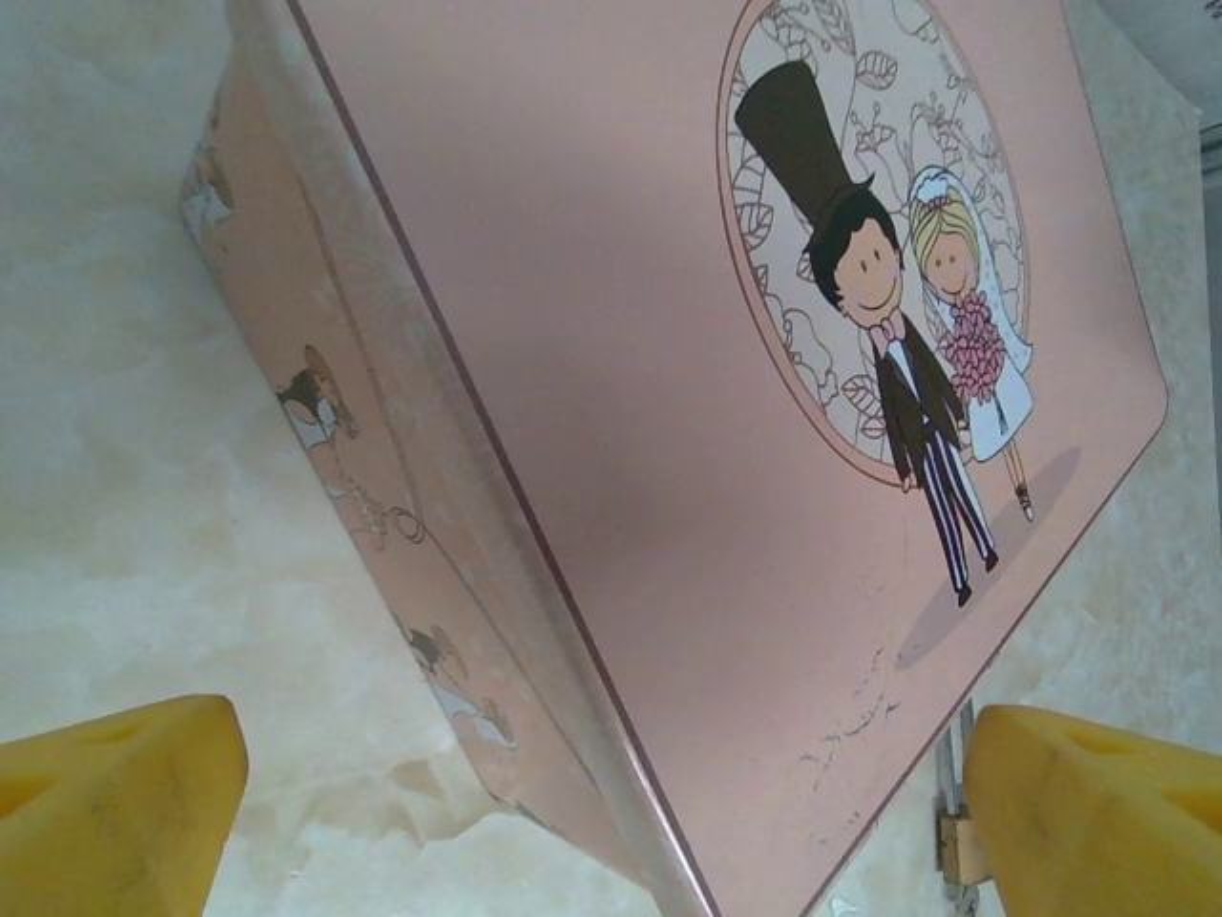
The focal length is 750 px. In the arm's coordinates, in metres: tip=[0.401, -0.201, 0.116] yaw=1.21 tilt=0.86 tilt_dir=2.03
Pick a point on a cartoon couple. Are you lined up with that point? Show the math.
Cartoon couple: at (854, 249)
Where the gripper would land if lowered straight down: (334, 658)
Gap right in the picture ≈ 0.071 m
Gap up in the picture ≈ 0.086 m
Picture right, in the arm's axes = (cos(yaw), sin(yaw)) = (cos(1.21), sin(1.21)) = (0.353, 0.936)
Picture up, in the arm's axes = (-sin(yaw), cos(yaw)) = (-0.936, 0.353)
Move = gap right × picture right + gap up × picture up = 0.071 × (0.353, 0.936) + 0.086 × (-0.936, 0.353) = (-0.055, 0.097) m
Goal = tip + move = (0.401, -0.201) + (-0.055, 0.097) = (0.346, -0.104) m
Length of the move = √((-0.055)² + 0.097²) = 0.112 m
Lined up (within 0.02 m)? 0.112 ≥ 0.02, so no
